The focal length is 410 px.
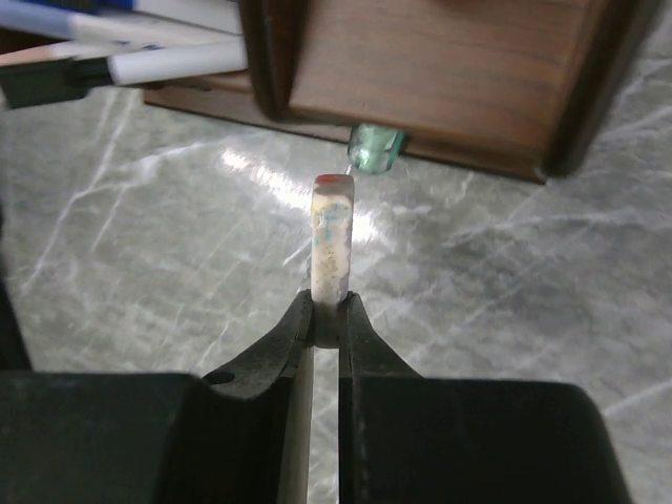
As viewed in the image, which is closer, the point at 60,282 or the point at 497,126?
the point at 497,126

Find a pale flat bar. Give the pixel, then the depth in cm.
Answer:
(333, 235), 12.0 cm

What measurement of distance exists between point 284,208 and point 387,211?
5.7cm

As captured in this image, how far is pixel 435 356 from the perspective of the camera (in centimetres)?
21.7

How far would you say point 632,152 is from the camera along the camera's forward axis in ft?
0.54

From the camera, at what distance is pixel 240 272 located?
24.2cm

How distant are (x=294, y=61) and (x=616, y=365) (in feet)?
0.63

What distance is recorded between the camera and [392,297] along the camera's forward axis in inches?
8.51

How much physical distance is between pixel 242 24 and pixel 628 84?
0.491ft

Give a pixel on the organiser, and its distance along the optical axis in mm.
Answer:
[420, 75], 102 mm

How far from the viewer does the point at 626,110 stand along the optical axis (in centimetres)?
16.2

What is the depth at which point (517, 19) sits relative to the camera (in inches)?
3.64

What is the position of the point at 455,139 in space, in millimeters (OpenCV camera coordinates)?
(28, -28, 105)

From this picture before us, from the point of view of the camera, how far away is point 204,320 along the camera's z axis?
10.26 inches

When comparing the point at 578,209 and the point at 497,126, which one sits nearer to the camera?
the point at 497,126

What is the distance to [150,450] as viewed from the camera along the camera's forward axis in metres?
0.03

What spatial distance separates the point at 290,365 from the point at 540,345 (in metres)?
0.16

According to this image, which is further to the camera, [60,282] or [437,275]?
[60,282]

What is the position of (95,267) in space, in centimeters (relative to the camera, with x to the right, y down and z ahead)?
(-16.9, 1.2, 27.8)
